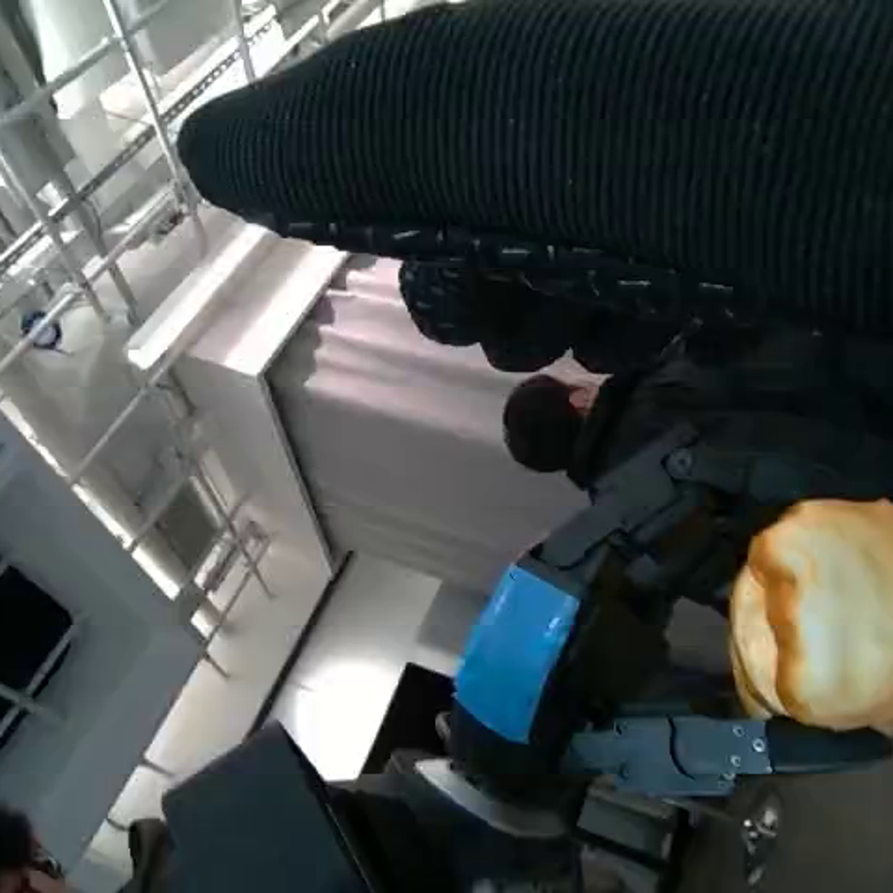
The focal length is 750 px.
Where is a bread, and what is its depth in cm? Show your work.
Pixel: (843, 616)
Edges: (838, 501), (838, 730)
Size in the image = 730 − 501 = 229 px
Actual size ≈ 5.6 cm
Depth = focal length × actual size / size in the image = 750 × 5.6 / 229 = 18.3 cm
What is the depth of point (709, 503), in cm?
23.2
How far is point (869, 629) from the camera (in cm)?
17.8
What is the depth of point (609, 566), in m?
0.223
